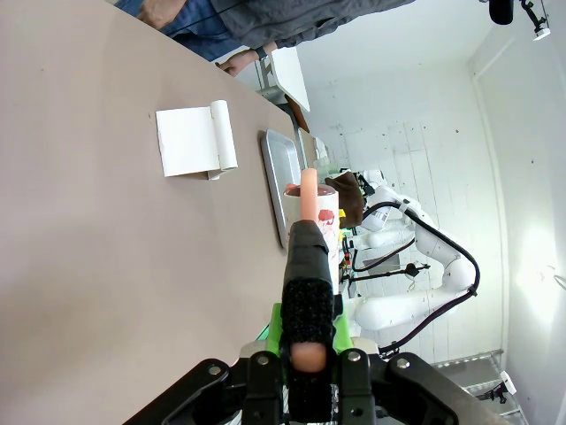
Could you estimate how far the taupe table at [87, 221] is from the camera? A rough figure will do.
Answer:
approximately 0.3 meters
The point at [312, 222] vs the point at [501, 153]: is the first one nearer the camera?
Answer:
yes
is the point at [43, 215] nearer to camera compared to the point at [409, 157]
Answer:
yes
